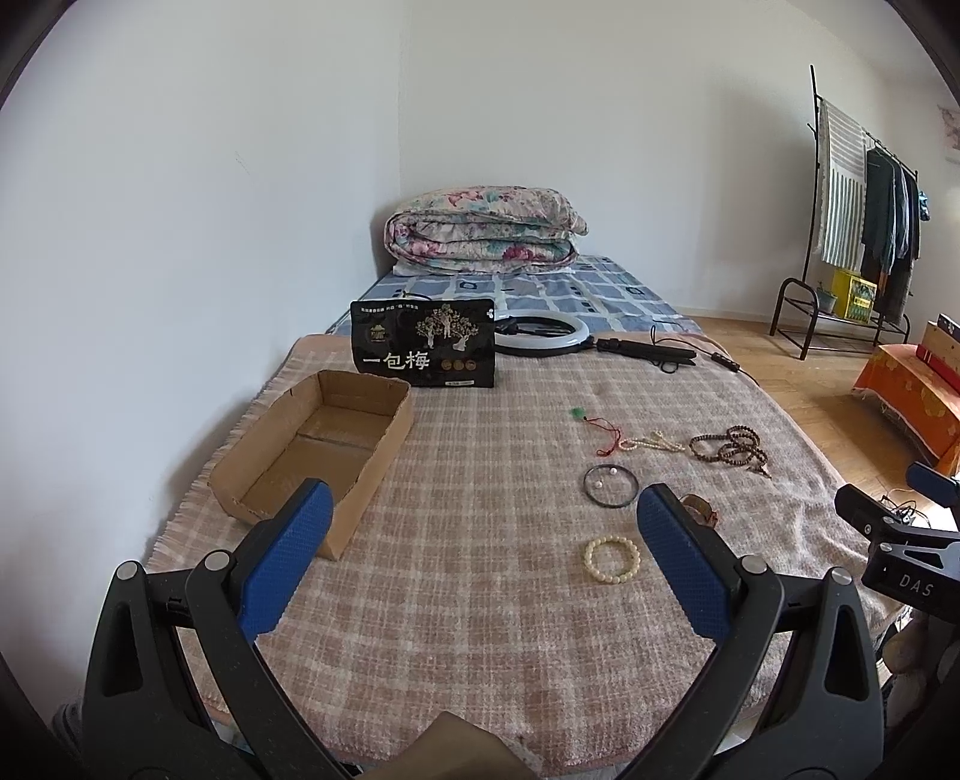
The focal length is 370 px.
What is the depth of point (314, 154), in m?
0.729
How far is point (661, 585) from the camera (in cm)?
28.7
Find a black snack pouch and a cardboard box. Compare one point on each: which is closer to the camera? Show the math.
Black snack pouch: at (421, 342), depth ≈ 59.3 cm
Cardboard box: at (338, 429), depth ≈ 50.1 cm
Comparison: 50.1 < 59.3
Answer: cardboard box
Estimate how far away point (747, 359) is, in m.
1.437
